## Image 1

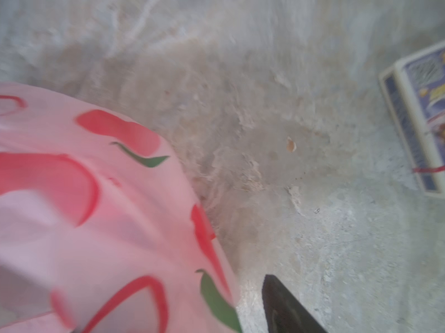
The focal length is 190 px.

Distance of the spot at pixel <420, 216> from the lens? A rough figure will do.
16 cm from the camera.
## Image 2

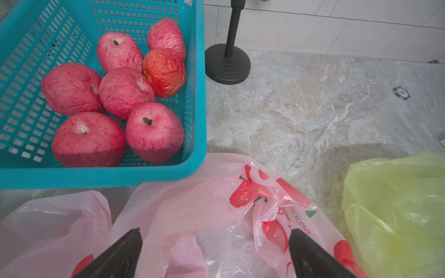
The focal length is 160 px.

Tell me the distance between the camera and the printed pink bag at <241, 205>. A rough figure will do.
Roughly 19 cm.
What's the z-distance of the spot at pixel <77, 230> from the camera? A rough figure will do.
That's 16 cm.
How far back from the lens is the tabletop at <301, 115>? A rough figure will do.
I'd say 32 cm.
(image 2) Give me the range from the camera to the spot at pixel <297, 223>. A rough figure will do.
Approximately 20 cm.
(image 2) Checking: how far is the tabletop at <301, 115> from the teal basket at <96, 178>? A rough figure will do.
~35 cm
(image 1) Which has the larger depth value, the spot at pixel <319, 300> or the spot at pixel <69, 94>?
The spot at pixel <69, 94>, it's more distant.
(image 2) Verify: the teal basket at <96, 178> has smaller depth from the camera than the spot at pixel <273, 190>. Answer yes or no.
Yes.
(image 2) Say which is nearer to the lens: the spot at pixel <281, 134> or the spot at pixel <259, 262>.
The spot at pixel <259, 262>, it seems.
